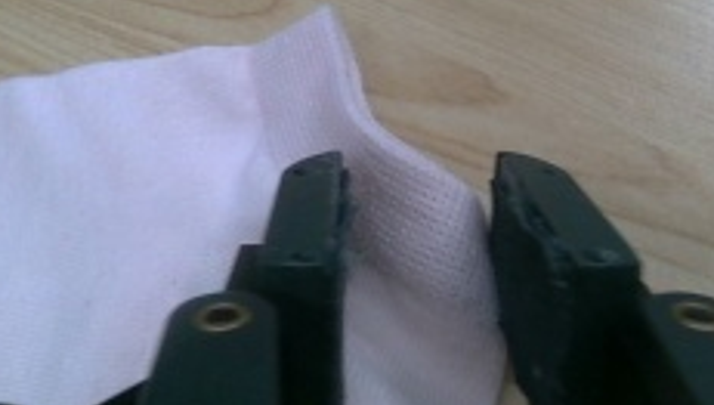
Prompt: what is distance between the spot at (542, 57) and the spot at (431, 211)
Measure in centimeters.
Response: 5.4 cm.

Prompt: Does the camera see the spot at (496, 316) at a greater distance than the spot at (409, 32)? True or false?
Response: False.

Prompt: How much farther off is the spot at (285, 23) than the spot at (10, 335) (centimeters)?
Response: 2.6 cm.

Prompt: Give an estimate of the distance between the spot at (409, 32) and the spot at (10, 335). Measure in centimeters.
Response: 9.1 cm.

